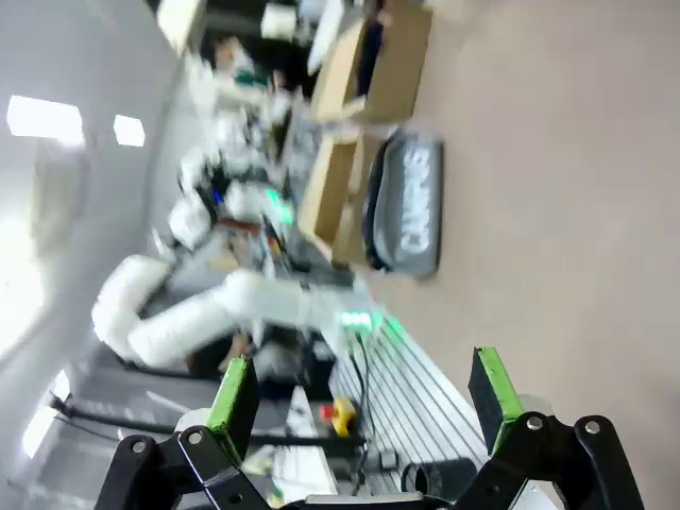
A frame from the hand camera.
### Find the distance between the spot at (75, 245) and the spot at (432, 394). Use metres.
3.541 m

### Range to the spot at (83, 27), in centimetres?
205.7 cm

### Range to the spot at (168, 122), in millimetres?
5226 mm

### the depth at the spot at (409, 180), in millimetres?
534 mm

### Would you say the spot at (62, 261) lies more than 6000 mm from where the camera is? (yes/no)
no

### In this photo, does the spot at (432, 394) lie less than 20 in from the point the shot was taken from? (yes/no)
no

